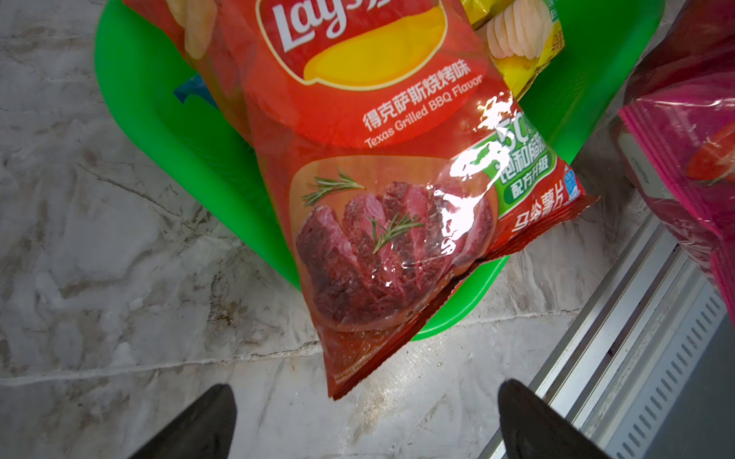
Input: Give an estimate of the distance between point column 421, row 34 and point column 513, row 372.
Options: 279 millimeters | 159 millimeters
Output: 279 millimeters
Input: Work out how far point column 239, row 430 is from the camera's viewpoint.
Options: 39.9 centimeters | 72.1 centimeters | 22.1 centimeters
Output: 22.1 centimeters
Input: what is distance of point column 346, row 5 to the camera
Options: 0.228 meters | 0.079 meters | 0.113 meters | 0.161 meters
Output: 0.113 meters
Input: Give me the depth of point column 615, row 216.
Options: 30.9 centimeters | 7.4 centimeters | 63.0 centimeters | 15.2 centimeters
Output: 30.9 centimeters
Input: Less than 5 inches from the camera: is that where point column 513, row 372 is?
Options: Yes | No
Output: No
